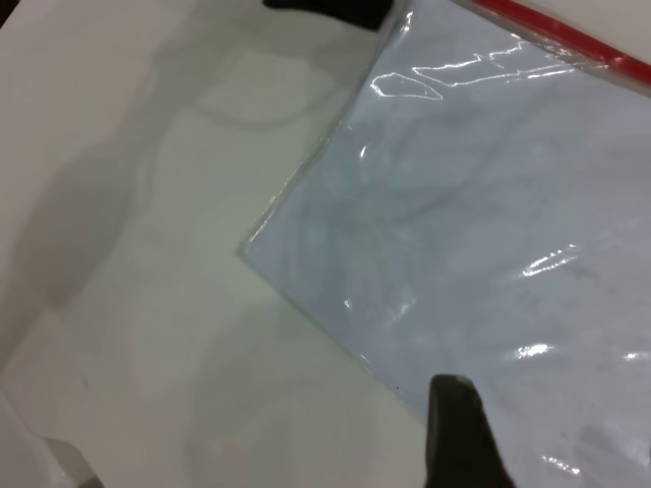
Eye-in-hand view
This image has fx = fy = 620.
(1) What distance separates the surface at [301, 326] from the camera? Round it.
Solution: 39 centimeters
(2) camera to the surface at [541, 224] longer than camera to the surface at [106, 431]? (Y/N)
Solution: N
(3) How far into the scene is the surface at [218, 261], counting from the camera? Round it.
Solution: 44 centimeters
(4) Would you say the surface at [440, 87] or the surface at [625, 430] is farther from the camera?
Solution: the surface at [440, 87]
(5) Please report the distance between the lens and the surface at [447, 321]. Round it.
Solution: 35 centimeters
